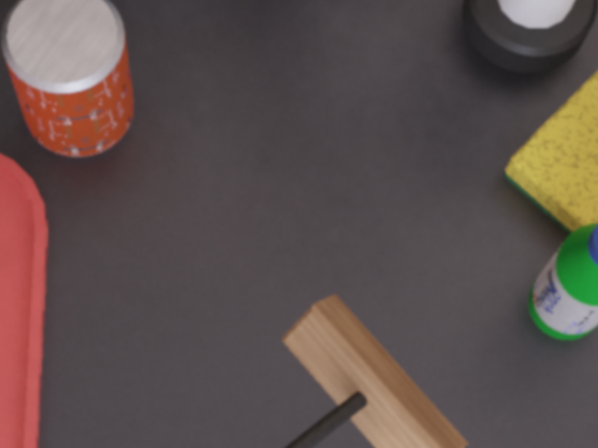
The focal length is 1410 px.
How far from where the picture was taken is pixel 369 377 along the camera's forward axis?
615 mm

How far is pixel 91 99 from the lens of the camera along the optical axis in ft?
2.85

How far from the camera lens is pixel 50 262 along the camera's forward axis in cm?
92.6

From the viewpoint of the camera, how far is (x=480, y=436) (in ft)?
2.96

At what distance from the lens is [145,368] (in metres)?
0.91
